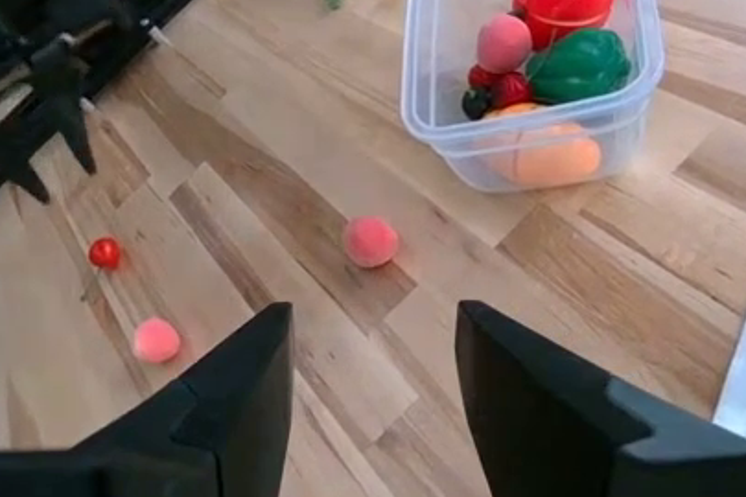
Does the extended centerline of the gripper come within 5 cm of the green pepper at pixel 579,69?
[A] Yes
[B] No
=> B
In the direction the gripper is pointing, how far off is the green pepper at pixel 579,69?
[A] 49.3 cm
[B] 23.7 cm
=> B
